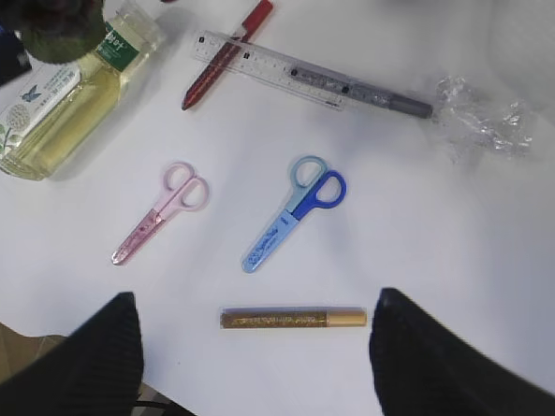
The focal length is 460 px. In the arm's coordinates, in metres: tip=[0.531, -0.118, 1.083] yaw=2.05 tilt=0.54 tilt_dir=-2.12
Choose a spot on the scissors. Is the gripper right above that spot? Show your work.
Scissors: pixel (304, 200)
Spot straight below the gripper: (344, 243)
Offset right in the image ~ -0.034 m
Offset up in the image ~ 0.038 m
Image right, in the arm's axes = (cos(yaw), sin(yaw)) = (cos(2.05), sin(2.05)) = (-0.461, 0.887)
Image up, in the arm's axes = (-sin(yaw), cos(yaw)) = (-0.887, -0.461)
Move = offset right * image right + offset up * image up = -0.034 * (-0.461, 0.887) + 0.038 * (-0.887, -0.461) = (-0.018, -0.048) m
Goal = tip + move = (0.531, -0.118) + (-0.018, -0.048) = (0.513, -0.166) m
Length of the move = sqrt((-0.018)**2 + (-0.048)**2) = 0.051 m
Lined up (within 0.02 m)? 0.051 >= 0.02, so no
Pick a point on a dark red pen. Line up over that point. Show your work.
Dark red pen: pixel (229, 50)
Spot straight below the gripper: (344, 243)
Offset right in the image ~ -0.108 m
Offset up in the image ~ 0.182 m
Image right, in the arm's axes = (cos(yaw), sin(yaw)) = (cos(2.05), sin(2.05)) = (-0.461, 0.887)
Image up, in the arm's axes = (-sin(yaw), cos(yaw)) = (-0.887, -0.461)
Move = offset right * image right + offset up * image up = -0.108 * (-0.461, 0.887) + 0.182 * (-0.887, -0.461) = (-0.112, -0.180) m
Goal = tip + move = (0.531, -0.118) + (-0.112, -0.180) = (0.419, -0.298) m
Length of the move = sqrt((-0.112)**2 + (-0.180)**2) = 0.212 m
Lined up before the move (within 0.02 m)? 0.212 >= 0.02, so no
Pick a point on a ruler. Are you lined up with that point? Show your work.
Ruler: pixel (321, 84)
Spot straight below the gripper: (344, 243)
Offset right in the image ~ -0.020 m
Offset up in the image ~ 0.142 m
Image right, in the arm's axes = (cos(yaw), sin(yaw)) = (cos(2.05), sin(2.05)) = (-0.461, 0.887)
Image up, in the arm's axes = (-sin(yaw), cos(yaw)) = (-0.887, -0.461)
Move = offset right * image right + offset up * image up = -0.020 * (-0.461, 0.887) + 0.142 * (-0.887, -0.461) = (-0.117, -0.083) m
Goal = tip + move = (0.531, -0.118) + (-0.117, -0.083) = (0.414, -0.201) m
Length of the move = sqrt((-0.117)**2 + (-0.083)**2) = 0.143 m
Lined up (within 0.02 m)? 0.143 >= 0.02, so no
